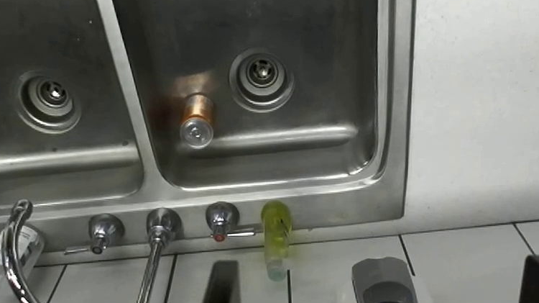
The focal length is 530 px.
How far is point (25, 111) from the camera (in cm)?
92.9
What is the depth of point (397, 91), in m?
0.78
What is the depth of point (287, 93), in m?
0.90
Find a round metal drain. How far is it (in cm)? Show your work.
Position in the image: (44, 101)
Edges: (15, 98), (79, 111)
Span in the image = √((79 - 15)² + (111 - 98)²) = 65 px
Actual span ≈ 10.9 cm
Distance from the camera = focal length × actual span / span in the image = 530 × 10.9 / 65 = 88.9 cm
